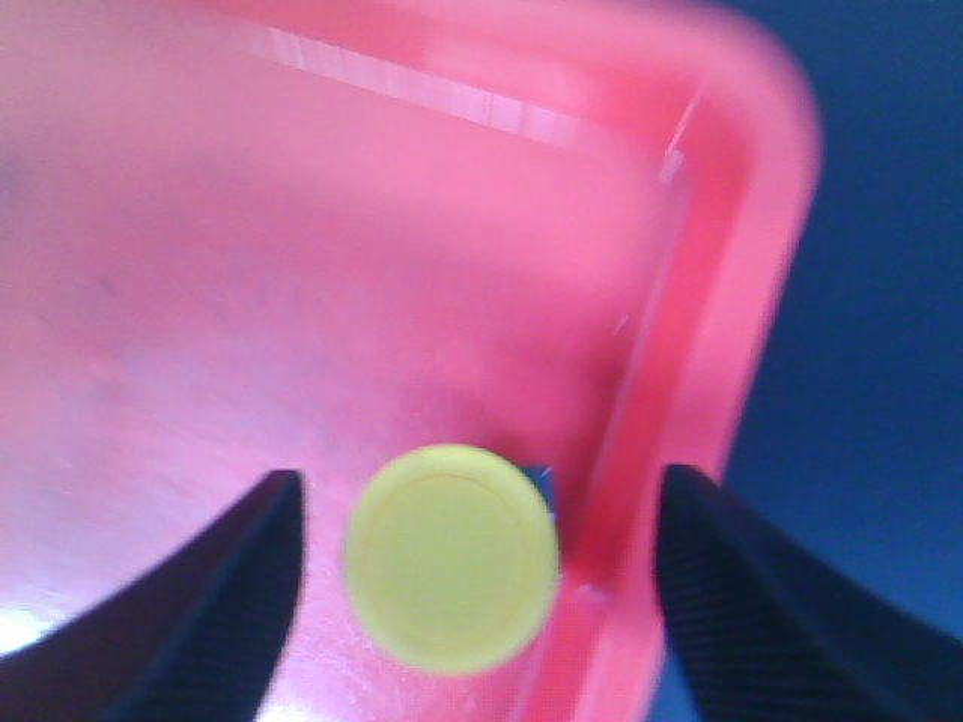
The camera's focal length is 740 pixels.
Would the yellow-capped push-button switch near column 453, row 545 make it through a 6 cm-wide passage? Write 1 for yes and 0 for no. 1
